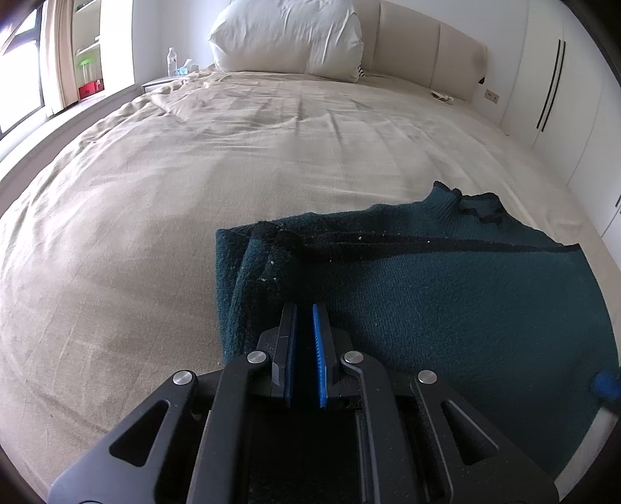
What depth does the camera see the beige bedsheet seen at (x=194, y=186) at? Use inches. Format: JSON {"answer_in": 7.3}
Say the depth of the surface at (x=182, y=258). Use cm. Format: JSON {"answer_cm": 13.4}
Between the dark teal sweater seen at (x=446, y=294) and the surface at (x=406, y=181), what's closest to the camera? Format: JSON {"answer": "dark teal sweater seen at (x=446, y=294)"}
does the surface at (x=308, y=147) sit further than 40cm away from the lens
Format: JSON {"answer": false}
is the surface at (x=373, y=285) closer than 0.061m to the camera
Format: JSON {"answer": false}
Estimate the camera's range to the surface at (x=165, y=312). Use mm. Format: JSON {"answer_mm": 109}
